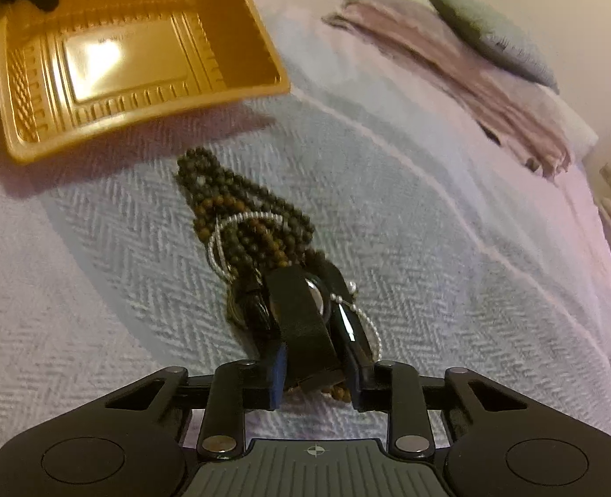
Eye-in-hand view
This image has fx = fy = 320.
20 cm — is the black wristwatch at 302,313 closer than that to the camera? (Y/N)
Y.

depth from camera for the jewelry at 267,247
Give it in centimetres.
22.0 cm.

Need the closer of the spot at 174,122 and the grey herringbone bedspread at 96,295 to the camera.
The grey herringbone bedspread at 96,295.

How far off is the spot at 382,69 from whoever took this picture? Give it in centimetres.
61.1 cm.

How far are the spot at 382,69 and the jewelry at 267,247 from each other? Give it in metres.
0.577 m.

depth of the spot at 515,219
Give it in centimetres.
41.6 cm.

